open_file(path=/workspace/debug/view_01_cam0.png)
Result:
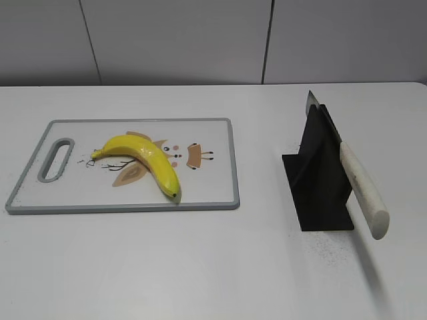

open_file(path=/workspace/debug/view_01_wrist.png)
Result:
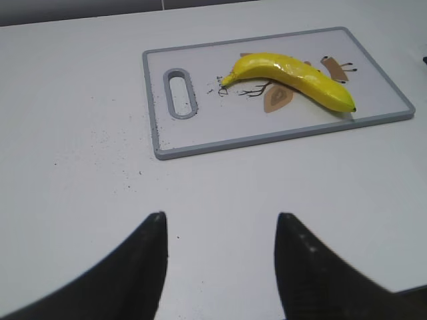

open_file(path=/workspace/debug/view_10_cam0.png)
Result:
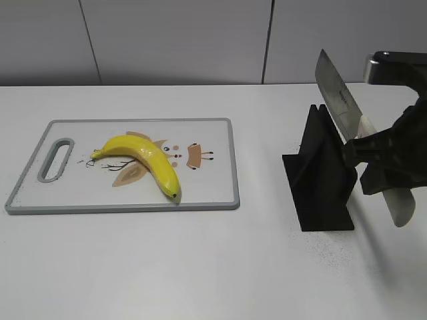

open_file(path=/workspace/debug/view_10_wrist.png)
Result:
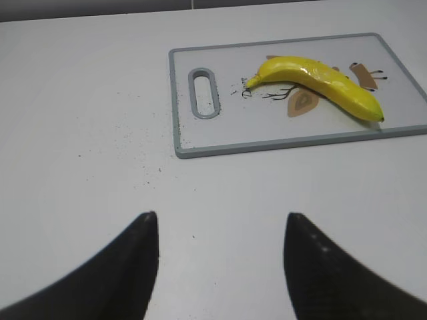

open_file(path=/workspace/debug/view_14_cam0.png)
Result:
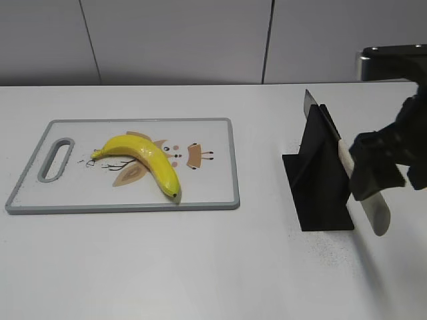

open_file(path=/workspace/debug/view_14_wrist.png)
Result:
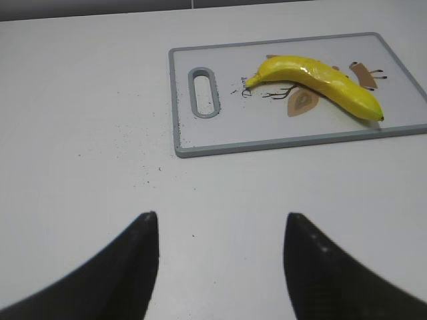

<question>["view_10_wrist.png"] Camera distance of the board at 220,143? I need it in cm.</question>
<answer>42.5 centimeters</answer>
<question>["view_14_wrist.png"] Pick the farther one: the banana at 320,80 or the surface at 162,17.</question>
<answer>The surface at 162,17</answer>
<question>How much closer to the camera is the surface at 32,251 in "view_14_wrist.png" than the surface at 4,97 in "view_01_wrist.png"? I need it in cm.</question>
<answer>15.0 centimeters</answer>
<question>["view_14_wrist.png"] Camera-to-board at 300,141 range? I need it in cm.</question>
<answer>42.0 centimeters</answer>
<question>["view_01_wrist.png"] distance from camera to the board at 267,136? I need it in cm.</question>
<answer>42.7 centimeters</answer>
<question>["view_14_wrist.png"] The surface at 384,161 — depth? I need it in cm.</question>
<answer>40.4 centimeters</answer>
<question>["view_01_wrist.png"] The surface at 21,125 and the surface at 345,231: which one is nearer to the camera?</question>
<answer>The surface at 345,231</answer>
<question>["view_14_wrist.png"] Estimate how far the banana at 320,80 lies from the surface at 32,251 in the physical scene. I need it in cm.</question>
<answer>40.7 centimeters</answer>
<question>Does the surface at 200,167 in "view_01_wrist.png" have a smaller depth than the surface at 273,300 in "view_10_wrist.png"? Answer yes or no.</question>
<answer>No</answer>
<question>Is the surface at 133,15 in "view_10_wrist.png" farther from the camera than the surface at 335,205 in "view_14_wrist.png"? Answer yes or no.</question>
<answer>Yes</answer>
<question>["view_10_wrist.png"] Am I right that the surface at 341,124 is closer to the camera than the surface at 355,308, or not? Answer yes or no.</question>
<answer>No</answer>
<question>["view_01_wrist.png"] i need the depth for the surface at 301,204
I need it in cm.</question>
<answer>37.1 centimeters</answer>
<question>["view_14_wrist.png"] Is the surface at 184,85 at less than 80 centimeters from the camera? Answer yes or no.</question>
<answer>Yes</answer>
